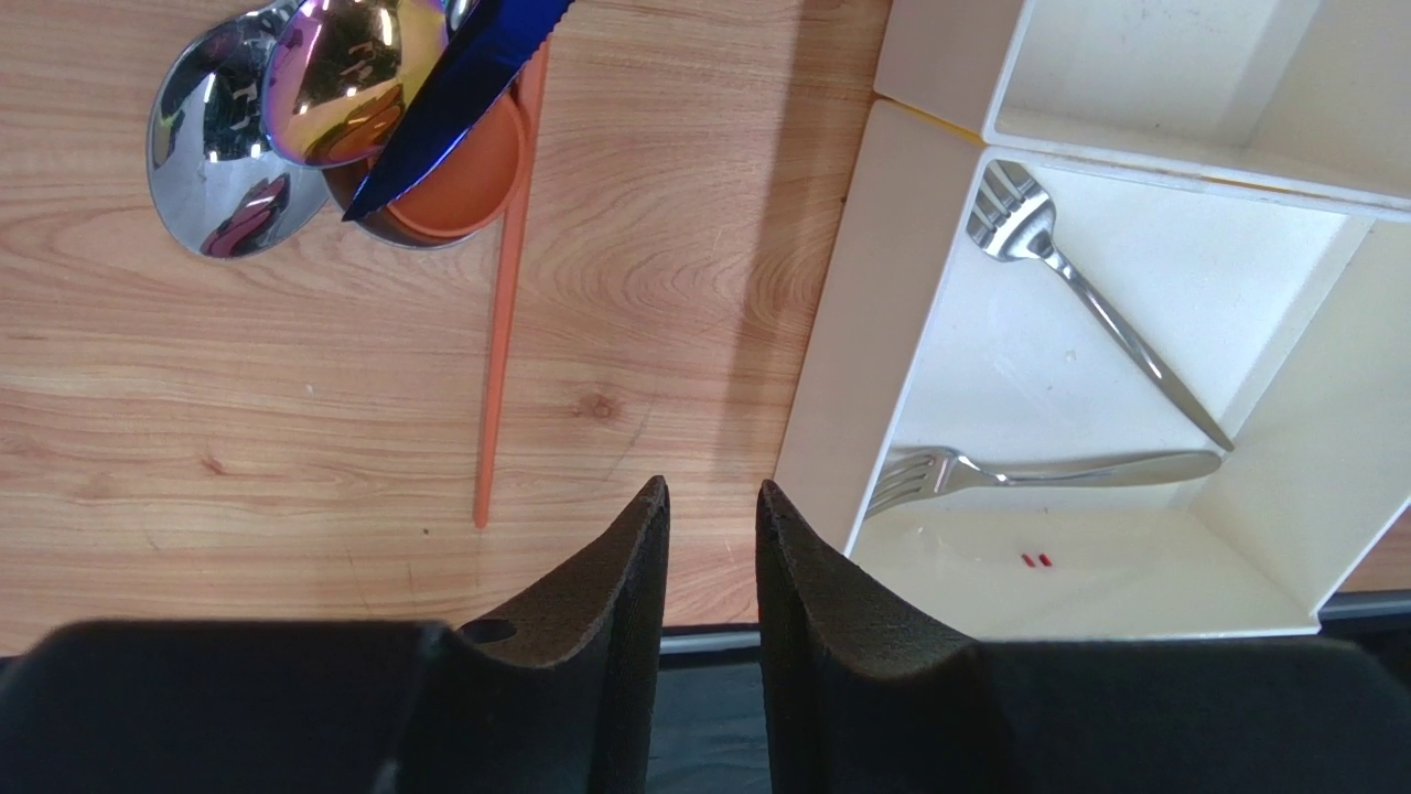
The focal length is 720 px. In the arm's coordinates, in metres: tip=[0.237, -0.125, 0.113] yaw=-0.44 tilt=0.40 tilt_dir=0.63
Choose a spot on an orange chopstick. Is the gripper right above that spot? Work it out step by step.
Orange chopstick: at (506, 299)
Spot straight below the gripper: (649, 300)
Gap right in the image ~ -0.046 m
Gap up in the image ~ 0.005 m
Image right, in the arm's axes = (cos(yaw), sin(yaw)) = (cos(-0.44), sin(-0.44)) = (0.905, -0.426)
Image up, in the arm's axes = (-sin(yaw), cos(yaw)) = (0.426, 0.905)
Move = gap right * image right + gap up * image up = -0.046 * (0.905, -0.426) + 0.005 * (0.426, 0.905) = (-0.040, 0.024) m
Goal = tip + move = (0.237, -0.125) + (-0.040, 0.024) = (0.197, -0.101) m
Length of the move = sqrt((-0.040)**2 + 0.024**2) = 0.047 m
Lined up (within 0.02 m)? 0.047 >= 0.02, so no
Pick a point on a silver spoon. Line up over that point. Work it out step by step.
Silver spoon: at (215, 157)
Spot straight below the gripper: (649, 300)
Gap right in the image ~ -0.107 m
Gap up in the image ~ 0.056 m
Image right, in the arm's axes = (cos(yaw), sin(yaw)) = (cos(-0.44), sin(-0.44)) = (0.905, -0.426)
Image up, in the arm's axes = (-sin(yaw), cos(yaw)) = (0.426, 0.905)
Move = gap right * image right + gap up * image up = -0.107 * (0.905, -0.426) + 0.056 * (0.426, 0.905) = (-0.073, 0.096) m
Goal = tip + move = (0.237, -0.125) + (-0.073, 0.096) = (0.164, -0.029) m
Length of the move = sqrt((-0.073)**2 + 0.096**2) = 0.121 m
Lined up to begin with (within 0.02 m)? 0.121 >= 0.02, so no
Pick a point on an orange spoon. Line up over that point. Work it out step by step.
Orange spoon: at (456, 173)
Spot straight below the gripper: (649, 300)
Gap right in the image ~ -0.053 m
Gap up in the image ~ 0.047 m
Image right, in the arm's axes = (cos(yaw), sin(yaw)) = (cos(-0.44), sin(-0.44)) = (0.905, -0.426)
Image up, in the arm's axes = (-sin(yaw), cos(yaw)) = (0.426, 0.905)
Move = gap right * image right + gap up * image up = -0.053 * (0.905, -0.426) + 0.047 * (0.426, 0.905) = (-0.028, 0.065) m
Goal = tip + move = (0.237, -0.125) + (-0.028, 0.065) = (0.209, -0.060) m
Length of the move = sqrt((-0.028)**2 + 0.065**2) = 0.071 m
Lined up to begin with (within 0.02 m)? 0.071 >= 0.02, so no
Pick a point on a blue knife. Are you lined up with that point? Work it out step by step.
Blue knife: at (463, 100)
Spot straight below the gripper: (649, 300)
Gap right in the image ~ -0.049 m
Gap up in the image ~ 0.066 m
Image right, in the arm's axes = (cos(yaw), sin(yaw)) = (cos(-0.44), sin(-0.44)) = (0.905, -0.426)
Image up, in the arm's axes = (-sin(yaw), cos(yaw)) = (0.426, 0.905)
Move = gap right * image right + gap up * image up = -0.049 * (0.905, -0.426) + 0.066 * (0.426, 0.905) = (-0.016, 0.081) m
Goal = tip + move = (0.237, -0.125) + (-0.016, 0.081) = (0.221, -0.044) m
Length of the move = sqrt((-0.016)**2 + 0.081**2) = 0.083 m
Lined up (within 0.02 m)? 0.083 >= 0.02, so no
